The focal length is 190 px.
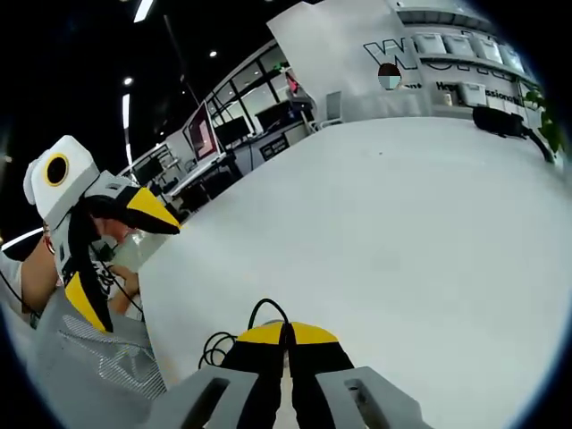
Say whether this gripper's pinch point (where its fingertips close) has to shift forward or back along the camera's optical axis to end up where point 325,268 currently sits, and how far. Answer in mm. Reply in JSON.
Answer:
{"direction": "forward", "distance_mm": 78}

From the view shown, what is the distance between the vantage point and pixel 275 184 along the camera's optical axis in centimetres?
47.7

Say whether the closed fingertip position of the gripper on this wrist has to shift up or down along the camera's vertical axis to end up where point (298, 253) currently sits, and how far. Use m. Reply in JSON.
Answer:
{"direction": "up", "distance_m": 0.030}

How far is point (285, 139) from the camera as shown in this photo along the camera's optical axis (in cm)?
206.6

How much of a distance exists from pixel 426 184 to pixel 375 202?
4.04 inches

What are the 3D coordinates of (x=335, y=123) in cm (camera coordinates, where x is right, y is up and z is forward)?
(51.6, 113.0, 176.2)

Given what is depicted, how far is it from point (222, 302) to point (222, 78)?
4.203 meters

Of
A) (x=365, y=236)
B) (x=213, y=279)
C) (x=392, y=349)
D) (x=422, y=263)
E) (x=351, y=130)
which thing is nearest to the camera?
(x=392, y=349)

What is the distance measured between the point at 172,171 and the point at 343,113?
3660 mm

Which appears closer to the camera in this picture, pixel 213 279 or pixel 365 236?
pixel 365 236

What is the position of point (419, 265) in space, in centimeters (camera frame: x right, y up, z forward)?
(13.2, -3.7, 15.3)

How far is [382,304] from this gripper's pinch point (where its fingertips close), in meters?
0.082

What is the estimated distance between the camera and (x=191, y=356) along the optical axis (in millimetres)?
161

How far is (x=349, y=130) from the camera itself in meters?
0.737

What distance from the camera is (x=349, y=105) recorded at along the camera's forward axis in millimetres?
1567

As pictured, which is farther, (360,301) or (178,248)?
(178,248)

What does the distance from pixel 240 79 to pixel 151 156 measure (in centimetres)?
302.5

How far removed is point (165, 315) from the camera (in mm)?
232

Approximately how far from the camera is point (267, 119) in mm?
2741

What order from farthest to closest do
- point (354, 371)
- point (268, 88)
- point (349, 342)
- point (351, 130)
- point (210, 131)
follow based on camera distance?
point (268, 88) > point (351, 130) > point (210, 131) > point (349, 342) > point (354, 371)

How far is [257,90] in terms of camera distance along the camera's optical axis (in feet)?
9.462

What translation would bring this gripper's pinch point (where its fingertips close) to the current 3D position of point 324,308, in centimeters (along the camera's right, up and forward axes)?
(3.1, -1.3, 3.9)

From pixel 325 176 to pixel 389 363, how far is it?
36.8 cm

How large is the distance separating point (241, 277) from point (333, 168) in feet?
1.057

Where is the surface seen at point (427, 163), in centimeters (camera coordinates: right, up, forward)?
(28.4, 13.3, 28.9)

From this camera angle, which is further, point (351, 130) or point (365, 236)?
point (351, 130)

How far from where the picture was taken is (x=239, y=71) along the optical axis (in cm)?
261.4
